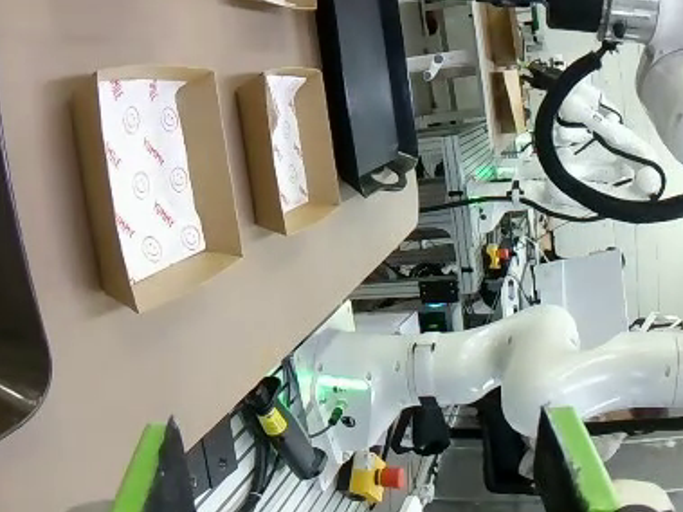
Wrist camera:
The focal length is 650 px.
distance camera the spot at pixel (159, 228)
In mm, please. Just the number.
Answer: 444
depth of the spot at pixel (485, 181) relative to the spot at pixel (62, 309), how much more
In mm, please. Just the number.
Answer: 2381
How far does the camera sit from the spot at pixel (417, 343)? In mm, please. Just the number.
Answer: 1006
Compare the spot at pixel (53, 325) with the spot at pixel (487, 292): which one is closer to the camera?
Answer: spot at pixel (53, 325)
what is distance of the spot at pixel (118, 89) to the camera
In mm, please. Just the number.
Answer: 399
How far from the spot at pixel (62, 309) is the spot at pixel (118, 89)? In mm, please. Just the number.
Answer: 146
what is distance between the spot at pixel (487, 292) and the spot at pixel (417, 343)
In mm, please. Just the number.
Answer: 1753
